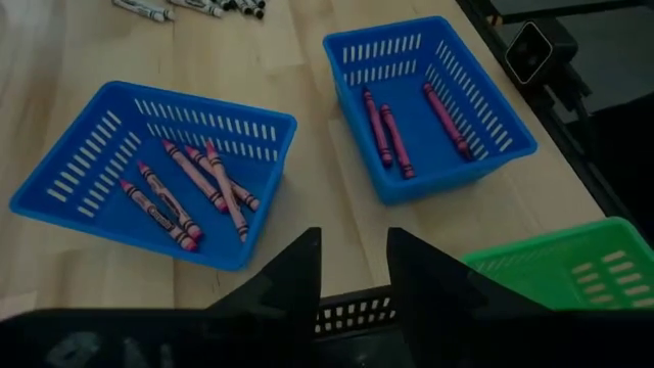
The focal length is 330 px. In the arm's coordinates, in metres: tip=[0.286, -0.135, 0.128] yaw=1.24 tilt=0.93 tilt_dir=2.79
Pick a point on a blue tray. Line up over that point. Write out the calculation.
Blue tray: at (68, 195)
Where the gripper would land: (345, 309)
Offset right in the picture ≈ -0.190 m
Offset up in the picture ≈ 0.077 m
Picture right, in the arm's axes = (cos(yaw), sin(yaw)) = (cos(1.24), sin(1.24)) = (0.325, 0.946)
Picture up, in the arm's axes = (-sin(yaw), cos(yaw)) = (-0.946, 0.325)
Move = offset right × picture right + offset up × picture up = -0.190 × (0.325, 0.946) + 0.077 × (-0.946, 0.325) = (-0.135, -0.155) m
Target = tip + move = (0.286, -0.135) + (-0.135, -0.155) = (0.151, -0.290) m
Distance to move = √((-0.135)² + (-0.155)²) = 0.206 m
Lined up already (within 0.02 m)? 0.206 ≥ 0.02, so no
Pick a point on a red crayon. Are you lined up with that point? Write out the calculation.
Red crayon: at (436, 105)
Where the gripper would land: (345, 309)
Offset right in the picture ≈ 0.091 m
Offset up in the picture ≈ 0.185 m
Picture right, in the arm's axes = (cos(yaw), sin(yaw)) = (cos(1.24), sin(1.24)) = (0.325, 0.946)
Picture up, in the arm's axes = (-sin(yaw), cos(yaw)) = (-0.946, 0.325)
Move = offset right × picture right + offset up × picture up = 0.091 × (0.325, 0.946) + 0.185 × (-0.946, 0.325) = (-0.145, 0.146) m
Target = tip + move = (0.286, -0.135) + (-0.145, 0.146) = (0.141, 0.011) m
Distance to move = √((-0.145)² + 0.146²) = 0.206 m
Lined up (within 0.02 m)? 0.206 ≥ 0.02, so no
